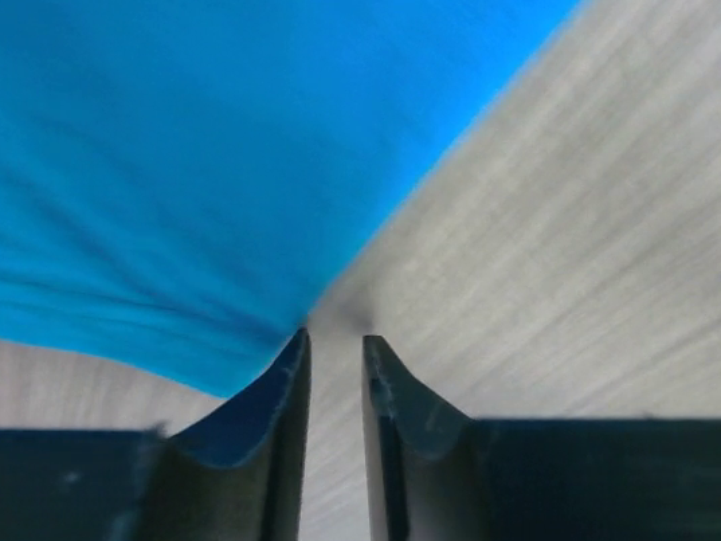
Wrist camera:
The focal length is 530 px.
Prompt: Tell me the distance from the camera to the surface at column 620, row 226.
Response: The surface at column 620, row 226 sits about 12.5 centimetres away.

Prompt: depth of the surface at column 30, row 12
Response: That's 7.9 centimetres.

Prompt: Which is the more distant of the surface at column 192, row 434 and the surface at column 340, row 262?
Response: I'd go with the surface at column 340, row 262.

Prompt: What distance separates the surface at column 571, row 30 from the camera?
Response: Its depth is about 8.8 centimetres.

